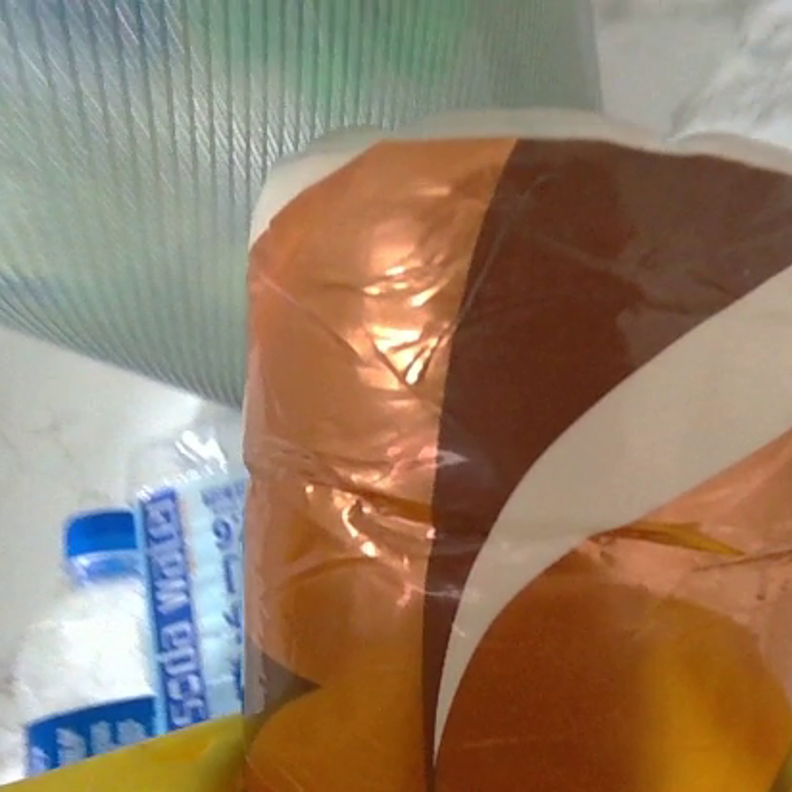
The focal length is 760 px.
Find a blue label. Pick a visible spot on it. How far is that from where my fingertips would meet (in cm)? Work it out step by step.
Where the fingertips would meet: at (510, 759), depth: about 9.3 cm
Blue label: at (68, 739), depth: about 23.4 cm
Ahead = object depth - fingertip depth = 23.4 - 9.3 = 14.1 cm
Right of the fingertips: about -13.7 cm
Down from the fingertips: about 4.9 cm
Distance = sqrt(ahead^2 + right^2 + down^2) = sqrt(14.1^2 + (-13.7)^2 + 4.9^2) = 20.3 cm
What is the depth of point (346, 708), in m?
0.064
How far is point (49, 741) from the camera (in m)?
0.236
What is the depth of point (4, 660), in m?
0.316
